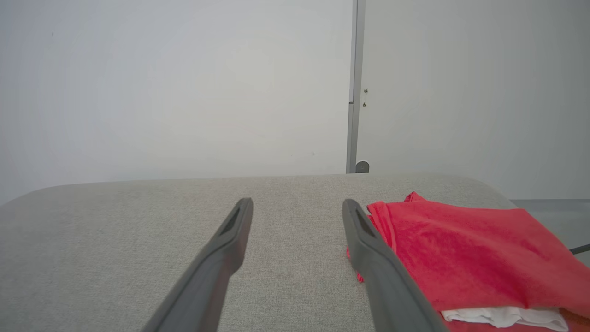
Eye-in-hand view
**Question:** Say how far the surface at (106, 177) is from the surface at (179, 227). Roughly is fine. Answer in a sentence.
**Answer:** They're about 0.68 meters apart.

**Question:** is the surface at (105, 120) nearer to camera compared to the surface at (224, 61)
(yes/no)
**Answer:** no

**Question:** Please tell me the depth of the surface at (259, 254) as seen from the camera. Roughly is fine. Answer in a sentence.
**Answer:** That's 0.29 meters.

